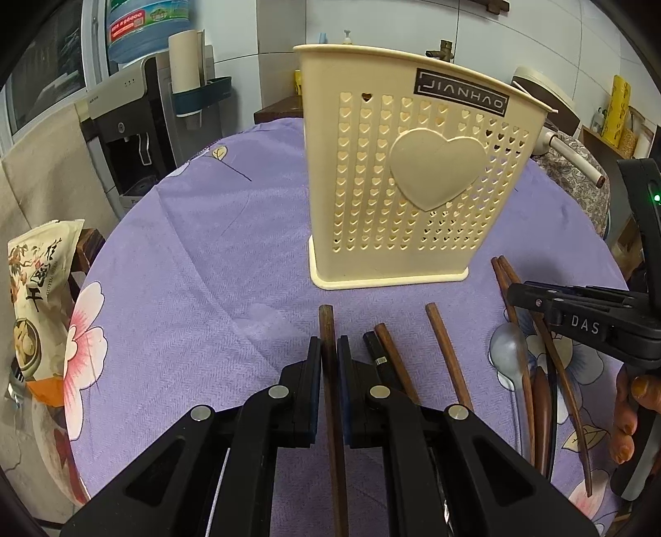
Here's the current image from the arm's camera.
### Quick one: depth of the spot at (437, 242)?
15.8 centimeters

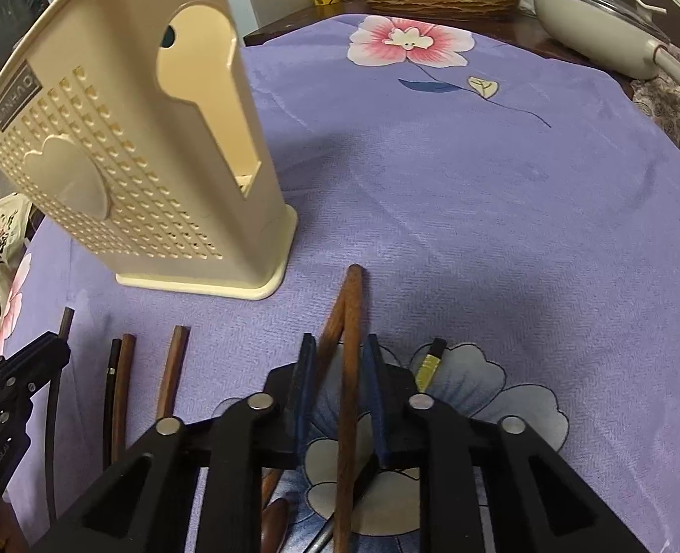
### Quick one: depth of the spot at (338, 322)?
13.8 centimeters

